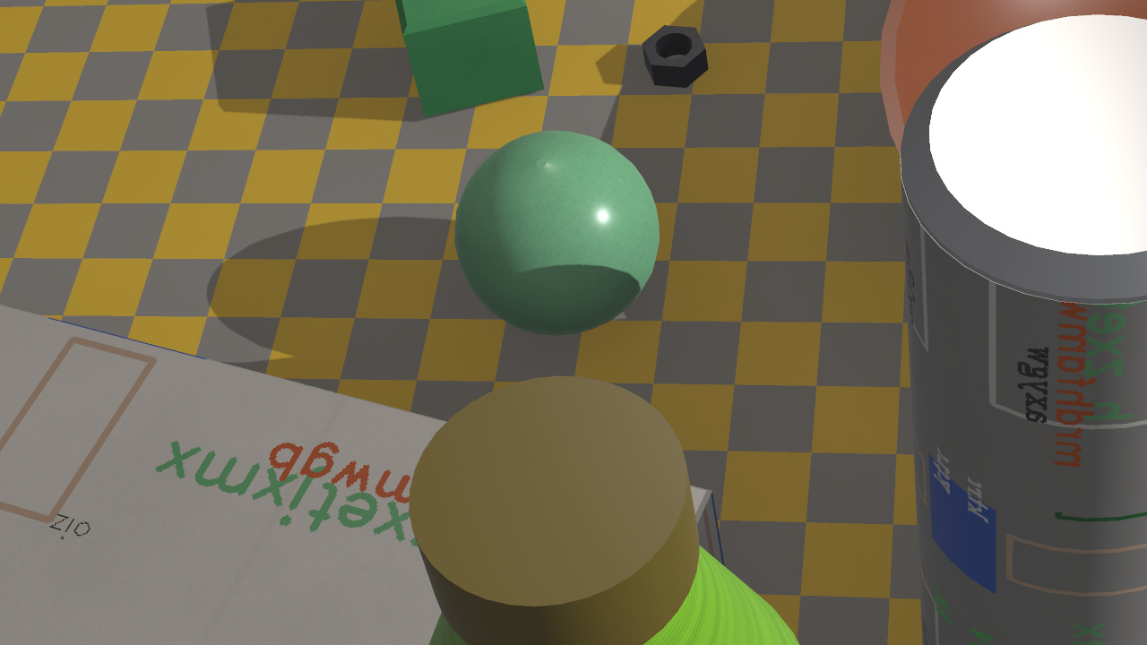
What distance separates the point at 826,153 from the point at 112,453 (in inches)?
6.57

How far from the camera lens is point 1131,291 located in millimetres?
295

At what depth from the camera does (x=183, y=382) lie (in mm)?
445

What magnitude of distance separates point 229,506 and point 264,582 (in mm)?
19

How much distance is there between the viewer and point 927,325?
0.325 meters

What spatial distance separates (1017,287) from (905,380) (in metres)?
0.157

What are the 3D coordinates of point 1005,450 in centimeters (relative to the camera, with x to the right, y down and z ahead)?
(6.2, 1.8, 32.8)

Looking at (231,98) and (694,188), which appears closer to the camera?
(694,188)

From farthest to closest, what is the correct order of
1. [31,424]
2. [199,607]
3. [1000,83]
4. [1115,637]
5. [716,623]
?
[31,424] > [199,607] > [1115,637] > [1000,83] > [716,623]

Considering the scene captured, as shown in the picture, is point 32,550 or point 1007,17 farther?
point 1007,17

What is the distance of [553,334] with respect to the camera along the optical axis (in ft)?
1.516

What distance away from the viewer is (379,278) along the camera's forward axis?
1.616ft

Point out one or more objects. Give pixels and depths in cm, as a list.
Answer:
- nut (673, 46): 52.1 cm

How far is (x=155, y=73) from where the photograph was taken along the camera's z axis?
21.44 inches

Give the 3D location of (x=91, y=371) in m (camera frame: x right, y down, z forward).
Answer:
(-0.094, 0.010, 0.450)

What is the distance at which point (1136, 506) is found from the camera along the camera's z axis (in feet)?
1.087

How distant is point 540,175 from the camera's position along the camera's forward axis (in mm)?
448

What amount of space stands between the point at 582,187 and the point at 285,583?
97 mm
